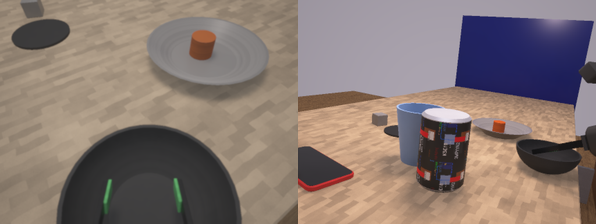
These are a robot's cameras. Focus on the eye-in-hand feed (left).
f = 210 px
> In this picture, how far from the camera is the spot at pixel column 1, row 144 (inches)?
8.2 in
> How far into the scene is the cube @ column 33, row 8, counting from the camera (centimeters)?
36.9 cm
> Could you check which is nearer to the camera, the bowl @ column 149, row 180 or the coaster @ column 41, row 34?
the bowl
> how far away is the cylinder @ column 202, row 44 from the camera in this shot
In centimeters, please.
27.1 cm
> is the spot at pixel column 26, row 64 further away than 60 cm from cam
no
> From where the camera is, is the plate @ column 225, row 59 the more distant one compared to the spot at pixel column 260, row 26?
no
